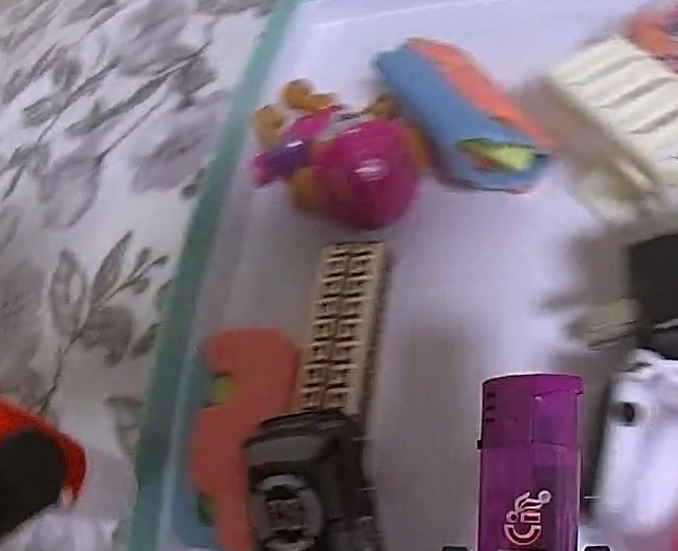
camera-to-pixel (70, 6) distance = 488 millimeters
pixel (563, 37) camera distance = 241 millimeters
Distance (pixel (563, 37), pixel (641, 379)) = 168 millimeters
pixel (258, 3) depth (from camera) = 343 millimeters
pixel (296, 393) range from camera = 188 millimeters
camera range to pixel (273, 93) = 273 millimeters
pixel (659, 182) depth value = 148 millimeters
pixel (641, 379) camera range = 134 millimeters
